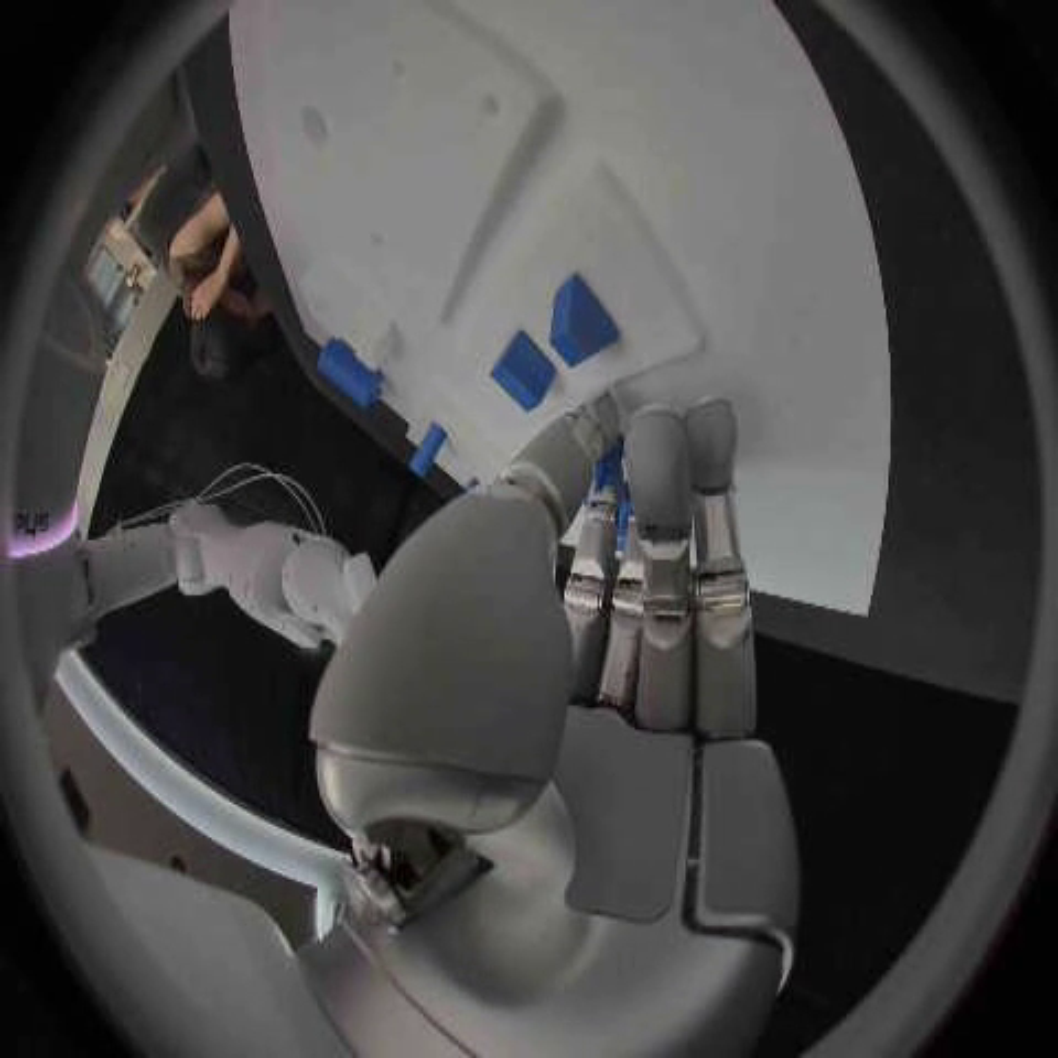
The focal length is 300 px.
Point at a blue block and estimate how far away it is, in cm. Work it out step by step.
Position in the image: (583, 325)
Endpoints: (556, 293), (596, 352)
Size in the image = sqrt((596 - 556)**2 + (352 - 293)**2) = 71 px
Actual size ~ 2.0 cm
Distance from the camera = focal length * actual size / size in the image = 300 * 2.0 / 71 = 8.5 cm
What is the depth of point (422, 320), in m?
0.150
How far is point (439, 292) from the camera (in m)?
0.118
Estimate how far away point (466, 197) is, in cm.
7.2
